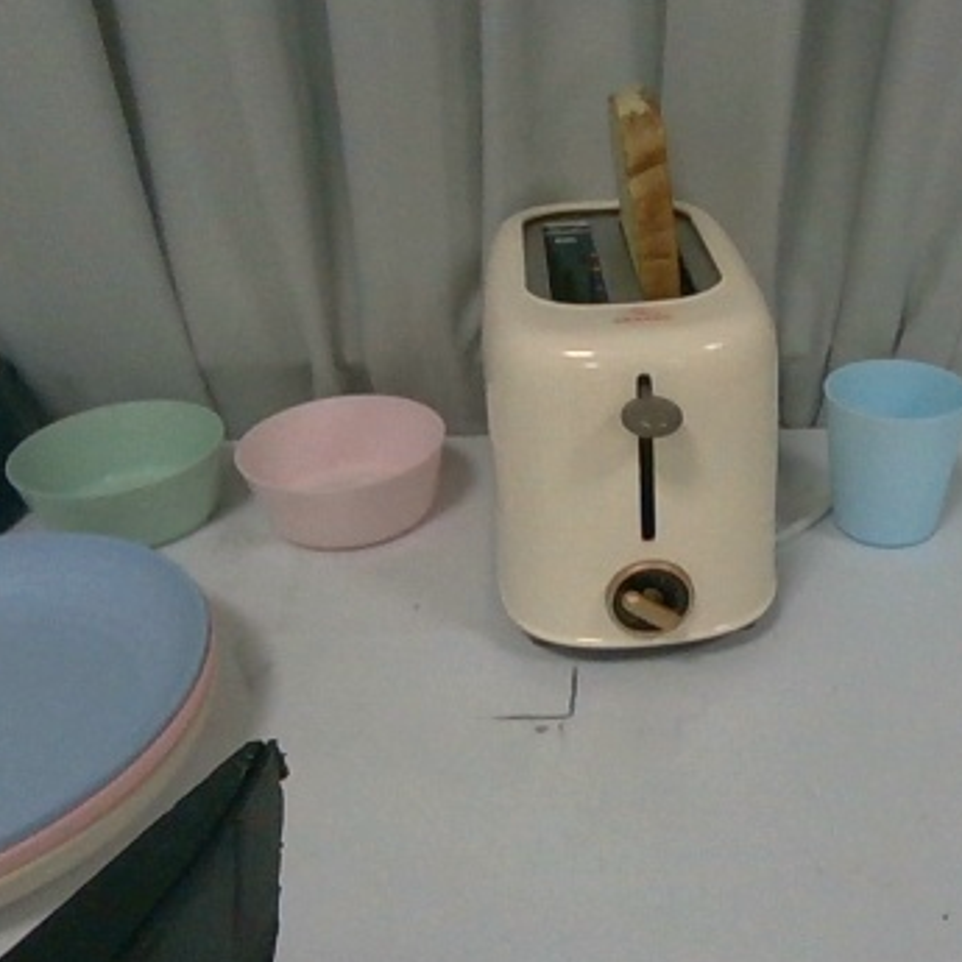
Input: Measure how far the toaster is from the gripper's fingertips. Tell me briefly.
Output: 34.2 centimetres in a straight line.
